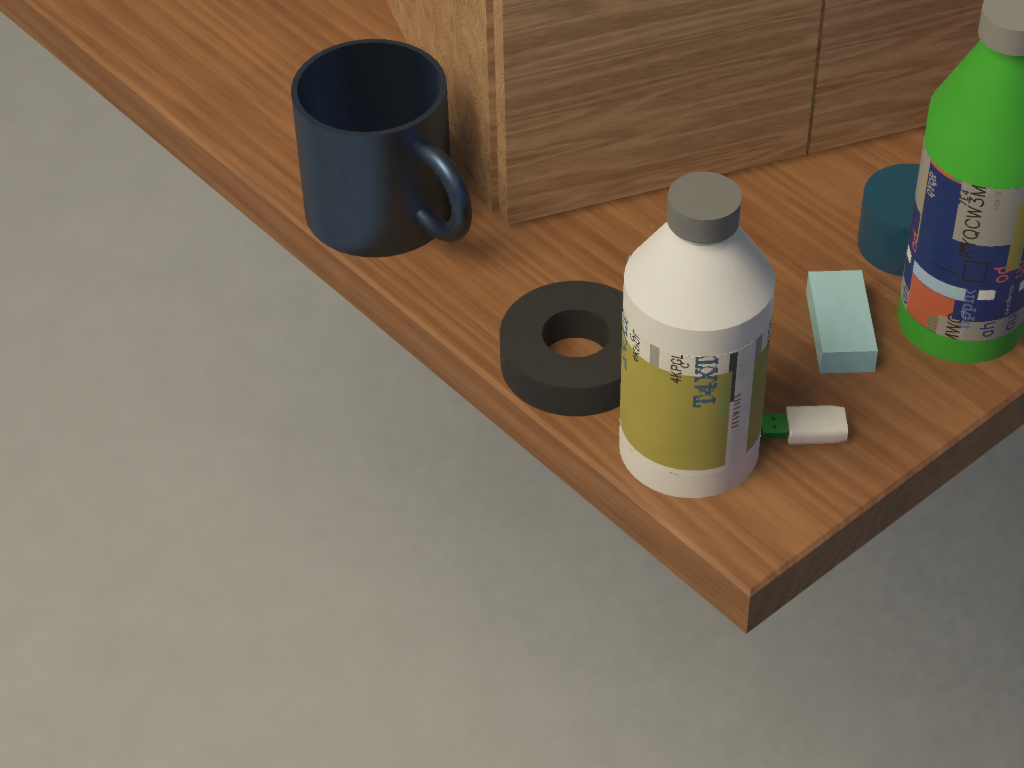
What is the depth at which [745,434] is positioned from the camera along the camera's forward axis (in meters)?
0.944

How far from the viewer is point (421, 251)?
3.537ft

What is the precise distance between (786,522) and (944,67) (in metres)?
0.293

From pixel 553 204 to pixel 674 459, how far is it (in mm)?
195

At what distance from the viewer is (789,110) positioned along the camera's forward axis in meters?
1.095

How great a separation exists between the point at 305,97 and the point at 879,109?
29.7cm

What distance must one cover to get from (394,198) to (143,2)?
26.7 cm

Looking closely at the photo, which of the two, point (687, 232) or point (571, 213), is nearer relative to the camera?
point (687, 232)

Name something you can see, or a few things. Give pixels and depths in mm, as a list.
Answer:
- block (841, 322): 1018 mm
- mug (377, 169): 1034 mm

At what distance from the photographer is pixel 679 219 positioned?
87.0 cm

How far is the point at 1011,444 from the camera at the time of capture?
2.139 meters

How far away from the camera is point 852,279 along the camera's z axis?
3.406 feet

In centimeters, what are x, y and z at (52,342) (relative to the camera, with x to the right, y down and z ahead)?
(-48.4, -4.4, 226.2)

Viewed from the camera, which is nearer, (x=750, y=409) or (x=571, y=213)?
(x=750, y=409)

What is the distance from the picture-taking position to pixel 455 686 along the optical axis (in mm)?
1946

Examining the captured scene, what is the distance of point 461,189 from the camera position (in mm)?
1022

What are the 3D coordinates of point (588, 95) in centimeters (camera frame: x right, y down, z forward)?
(3.7, -14.0, 104.4)
